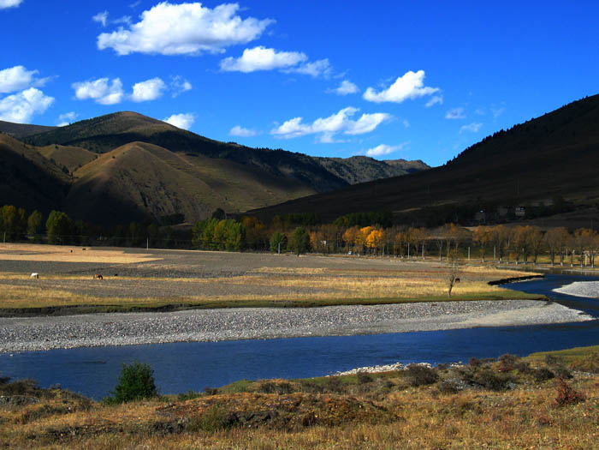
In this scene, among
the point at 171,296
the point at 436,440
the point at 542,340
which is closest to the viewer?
the point at 436,440

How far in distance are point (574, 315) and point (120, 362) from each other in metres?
38.8

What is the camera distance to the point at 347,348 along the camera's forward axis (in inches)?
1400

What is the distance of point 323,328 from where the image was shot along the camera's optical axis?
42781 millimetres

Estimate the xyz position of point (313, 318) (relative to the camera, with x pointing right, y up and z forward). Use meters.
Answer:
(1.10, -7.25, 47.31)

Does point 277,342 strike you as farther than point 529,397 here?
Yes

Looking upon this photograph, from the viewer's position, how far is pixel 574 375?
947 inches

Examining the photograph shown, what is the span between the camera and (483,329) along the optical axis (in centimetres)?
4391

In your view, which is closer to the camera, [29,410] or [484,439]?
[484,439]

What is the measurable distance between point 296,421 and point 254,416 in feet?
3.61

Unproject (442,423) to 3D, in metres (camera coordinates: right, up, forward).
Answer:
(3.47, -4.80, 14.73)

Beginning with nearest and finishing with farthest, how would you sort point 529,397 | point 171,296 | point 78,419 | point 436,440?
point 436,440 < point 78,419 < point 529,397 < point 171,296

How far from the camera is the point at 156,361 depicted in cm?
3073

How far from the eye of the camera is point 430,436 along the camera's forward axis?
42.9 ft

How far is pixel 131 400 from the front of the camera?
19859 millimetres

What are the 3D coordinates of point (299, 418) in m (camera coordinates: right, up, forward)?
(0.01, -4.77, 15.03)

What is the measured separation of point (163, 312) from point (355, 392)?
3004 cm

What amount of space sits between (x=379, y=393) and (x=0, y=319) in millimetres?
32150

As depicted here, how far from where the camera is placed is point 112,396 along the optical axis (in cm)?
2355

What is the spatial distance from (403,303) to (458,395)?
125 feet

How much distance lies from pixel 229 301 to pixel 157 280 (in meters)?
25.3

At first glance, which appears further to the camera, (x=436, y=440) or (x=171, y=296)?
(x=171, y=296)

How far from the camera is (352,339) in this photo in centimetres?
3916
